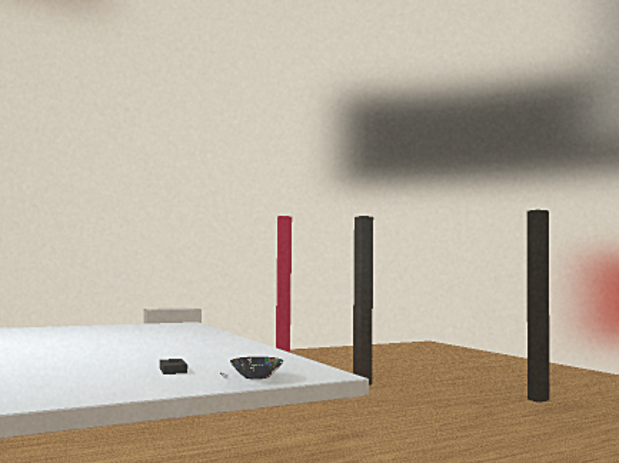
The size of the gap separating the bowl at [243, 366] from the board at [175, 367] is 0.082m.
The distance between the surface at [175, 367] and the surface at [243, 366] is 0.141m.
